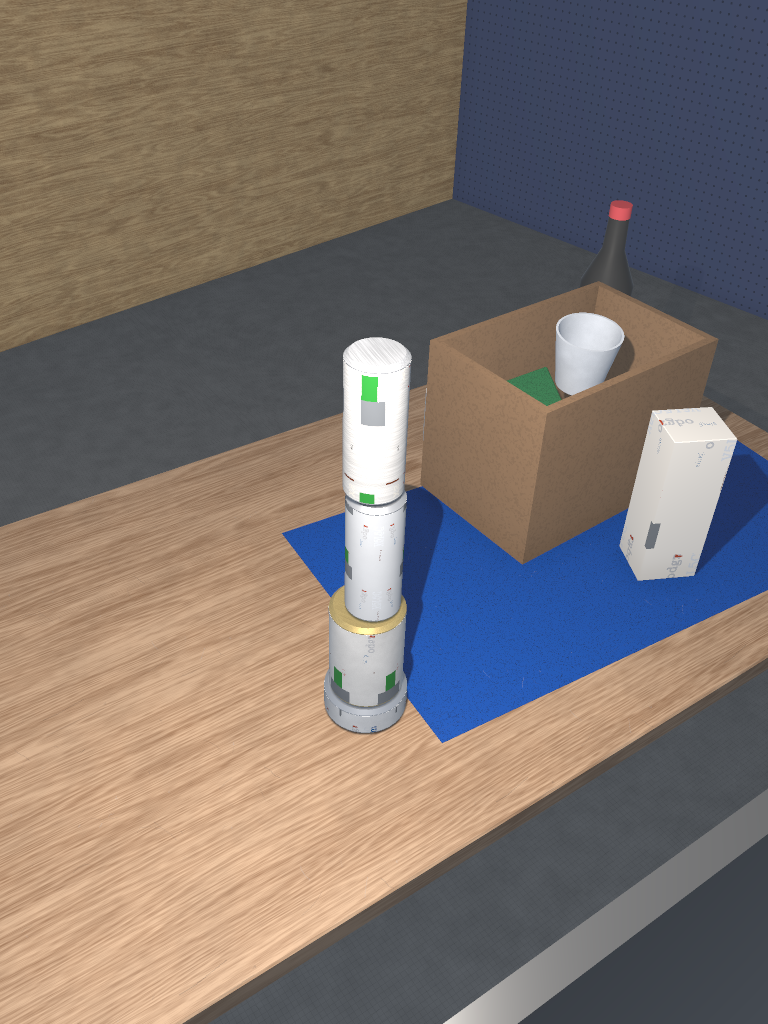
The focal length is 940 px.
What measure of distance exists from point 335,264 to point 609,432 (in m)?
2.977

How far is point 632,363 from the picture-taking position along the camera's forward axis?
4.218 feet

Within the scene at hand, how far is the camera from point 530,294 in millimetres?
3749

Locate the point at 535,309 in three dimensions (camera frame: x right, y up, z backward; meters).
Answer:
(0.197, 0.263, -1.225)

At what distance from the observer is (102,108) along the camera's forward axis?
3113 millimetres

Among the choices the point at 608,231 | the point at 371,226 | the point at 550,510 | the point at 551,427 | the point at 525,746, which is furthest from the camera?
the point at 371,226

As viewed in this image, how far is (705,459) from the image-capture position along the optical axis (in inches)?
40.97

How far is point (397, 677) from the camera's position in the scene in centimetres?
92.9

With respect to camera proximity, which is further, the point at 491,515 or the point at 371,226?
the point at 371,226

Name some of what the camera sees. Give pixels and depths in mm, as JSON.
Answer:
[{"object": "cup", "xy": [581, 362], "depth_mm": 1161}]

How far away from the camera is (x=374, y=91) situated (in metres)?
3.893

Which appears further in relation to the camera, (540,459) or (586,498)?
(586,498)

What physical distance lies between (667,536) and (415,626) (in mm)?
315

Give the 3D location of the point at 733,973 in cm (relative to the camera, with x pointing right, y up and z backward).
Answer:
(27.0, -35.7, -73.0)

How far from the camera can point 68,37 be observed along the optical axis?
2929 mm

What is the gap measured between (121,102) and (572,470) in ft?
8.716

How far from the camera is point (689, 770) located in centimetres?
198.6

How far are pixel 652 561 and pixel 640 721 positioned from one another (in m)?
0.225
